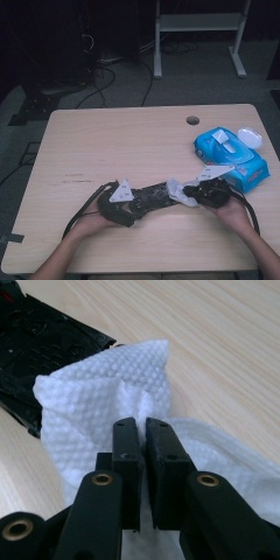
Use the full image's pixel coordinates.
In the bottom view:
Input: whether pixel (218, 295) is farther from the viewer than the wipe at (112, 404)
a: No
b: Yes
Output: b: Yes
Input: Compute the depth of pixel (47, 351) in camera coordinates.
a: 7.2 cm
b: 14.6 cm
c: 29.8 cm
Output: b: 14.6 cm
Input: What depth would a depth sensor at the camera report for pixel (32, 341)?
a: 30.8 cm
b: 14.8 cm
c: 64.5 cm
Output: b: 14.8 cm
